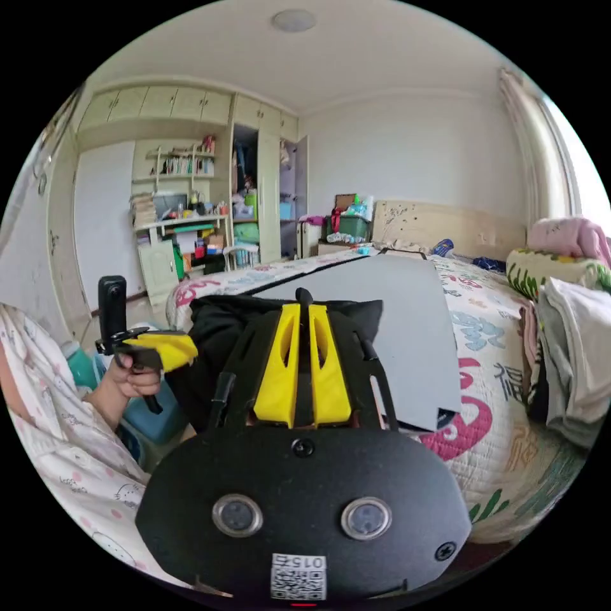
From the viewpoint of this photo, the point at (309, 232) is 347 cm away.
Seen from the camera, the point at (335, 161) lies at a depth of 320 cm.
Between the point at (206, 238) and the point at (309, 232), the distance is 209 cm.
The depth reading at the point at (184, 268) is 300 cm.
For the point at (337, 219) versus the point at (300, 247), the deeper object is the point at (300, 247).
